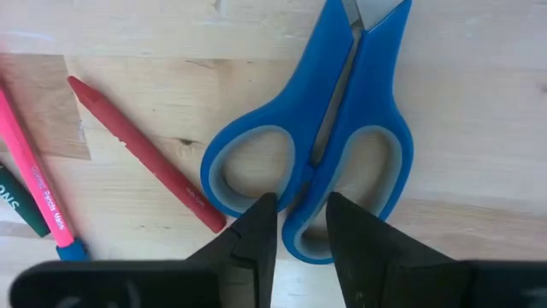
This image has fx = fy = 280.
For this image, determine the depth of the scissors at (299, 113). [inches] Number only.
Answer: 3.7
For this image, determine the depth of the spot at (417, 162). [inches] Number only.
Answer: 4.1
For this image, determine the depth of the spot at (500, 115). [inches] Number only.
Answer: 3.7
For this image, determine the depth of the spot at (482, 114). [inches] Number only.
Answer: 3.7
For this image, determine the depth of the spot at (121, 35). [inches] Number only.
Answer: 4.1
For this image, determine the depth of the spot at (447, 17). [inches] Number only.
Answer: 3.4
